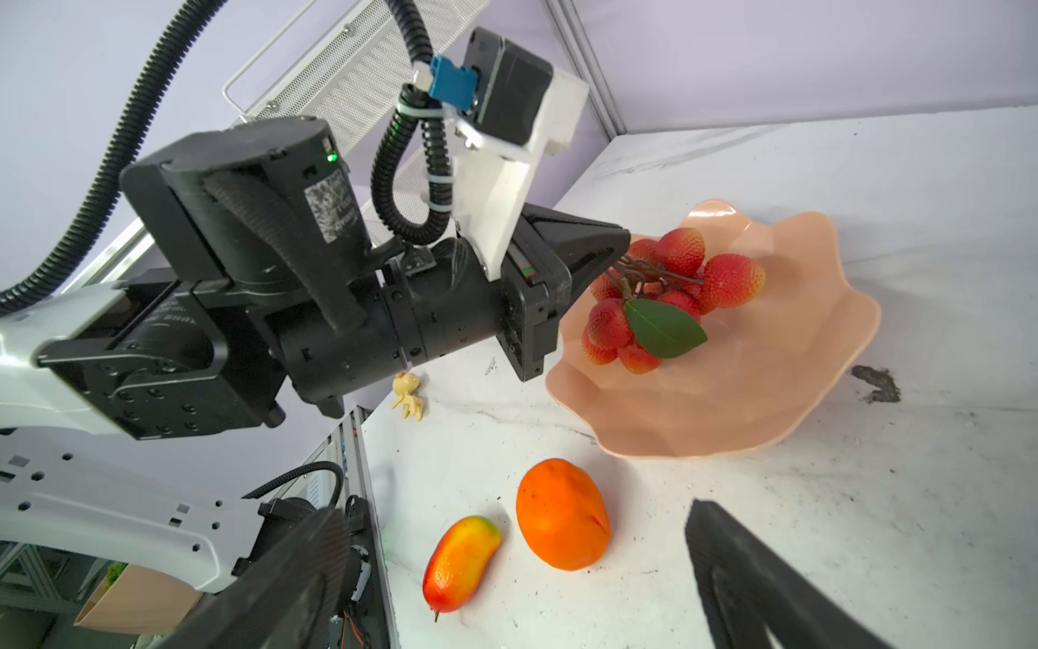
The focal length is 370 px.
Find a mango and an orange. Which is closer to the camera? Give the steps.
Mango: pixel (466, 548), depth ≈ 33.3 cm
Orange: pixel (560, 505), depth ≈ 27.4 cm
Comparison: 27.4 < 33.3
Closer: orange
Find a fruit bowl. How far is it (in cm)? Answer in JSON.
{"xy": [726, 397], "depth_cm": 29.5}
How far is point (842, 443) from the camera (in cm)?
24.9
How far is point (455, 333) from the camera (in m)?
0.187
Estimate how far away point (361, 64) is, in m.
0.494
